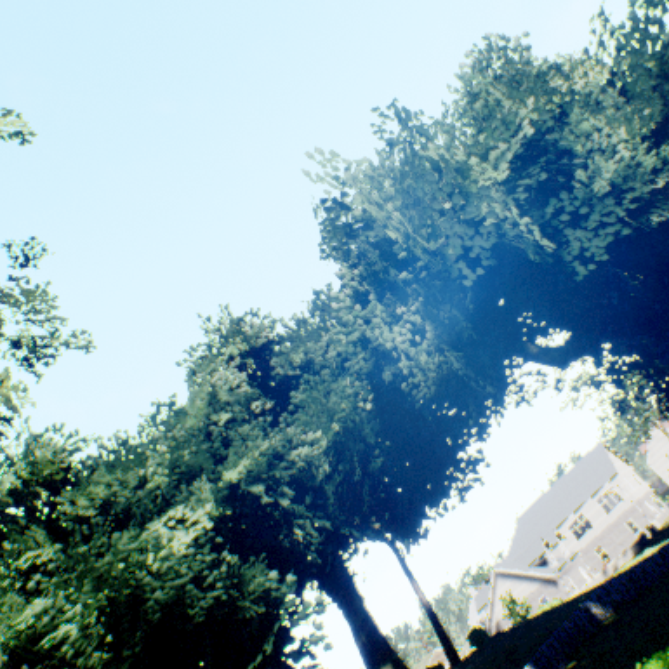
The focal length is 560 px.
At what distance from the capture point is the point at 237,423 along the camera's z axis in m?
37.7

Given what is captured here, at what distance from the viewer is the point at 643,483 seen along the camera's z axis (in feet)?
236

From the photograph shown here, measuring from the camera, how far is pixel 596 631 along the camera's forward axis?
28678mm

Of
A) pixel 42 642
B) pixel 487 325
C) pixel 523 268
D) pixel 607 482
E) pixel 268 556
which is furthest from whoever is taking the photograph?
pixel 607 482

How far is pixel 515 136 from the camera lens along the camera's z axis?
18242 mm

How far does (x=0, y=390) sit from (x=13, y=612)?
1600cm

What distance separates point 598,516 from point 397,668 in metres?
38.7

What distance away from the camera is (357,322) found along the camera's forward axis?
24576mm

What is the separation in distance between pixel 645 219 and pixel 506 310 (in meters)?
7.93

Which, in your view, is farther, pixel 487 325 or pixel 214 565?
pixel 214 565

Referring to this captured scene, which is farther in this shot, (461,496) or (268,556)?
(461,496)

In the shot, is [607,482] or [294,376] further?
[607,482]

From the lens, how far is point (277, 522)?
110 feet

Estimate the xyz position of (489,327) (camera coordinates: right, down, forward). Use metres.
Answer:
(7.22, -0.41, 25.05)

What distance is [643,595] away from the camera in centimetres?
3023

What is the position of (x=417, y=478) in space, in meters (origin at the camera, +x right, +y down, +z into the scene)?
(6.09, 9.76, 39.97)

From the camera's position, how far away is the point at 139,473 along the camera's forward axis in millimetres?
37105

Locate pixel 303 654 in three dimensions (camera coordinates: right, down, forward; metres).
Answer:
(-1.19, 15.25, 29.90)

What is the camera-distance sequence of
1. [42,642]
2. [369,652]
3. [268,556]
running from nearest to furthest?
1. [42,642]
2. [268,556]
3. [369,652]

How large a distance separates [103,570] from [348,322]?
44.5 feet

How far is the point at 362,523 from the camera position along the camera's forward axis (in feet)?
129

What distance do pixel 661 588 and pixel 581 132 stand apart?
24.6m

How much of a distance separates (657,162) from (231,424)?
2923 centimetres
